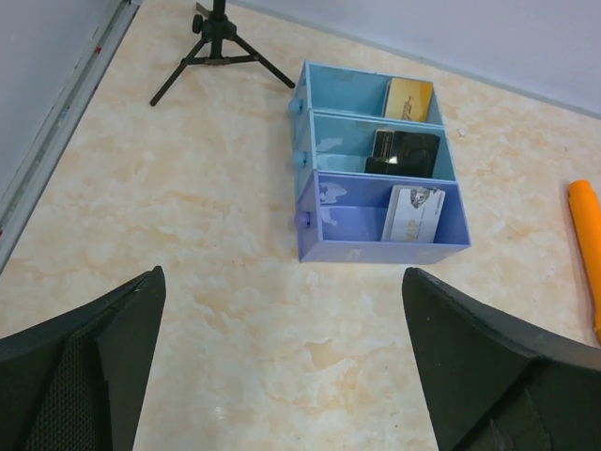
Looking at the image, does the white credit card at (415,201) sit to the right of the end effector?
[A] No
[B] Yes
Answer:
[B] Yes
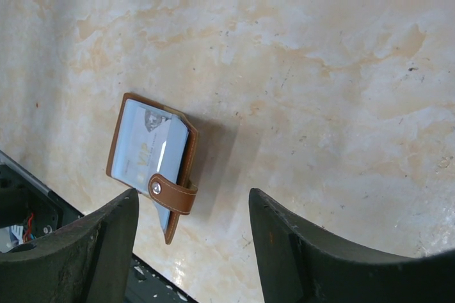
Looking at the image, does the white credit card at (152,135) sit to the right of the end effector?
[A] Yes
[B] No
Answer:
[B] No
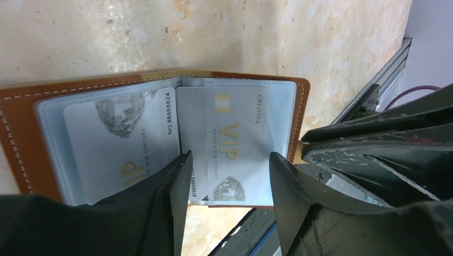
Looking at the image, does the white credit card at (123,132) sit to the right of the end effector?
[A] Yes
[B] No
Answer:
[B] No
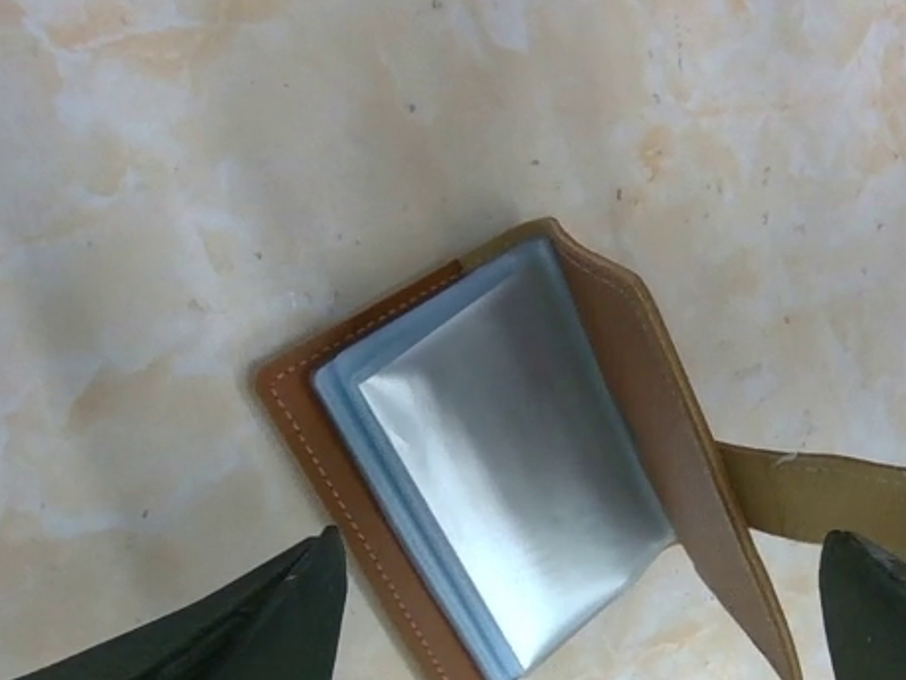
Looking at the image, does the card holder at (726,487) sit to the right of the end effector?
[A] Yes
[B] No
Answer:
[A] Yes
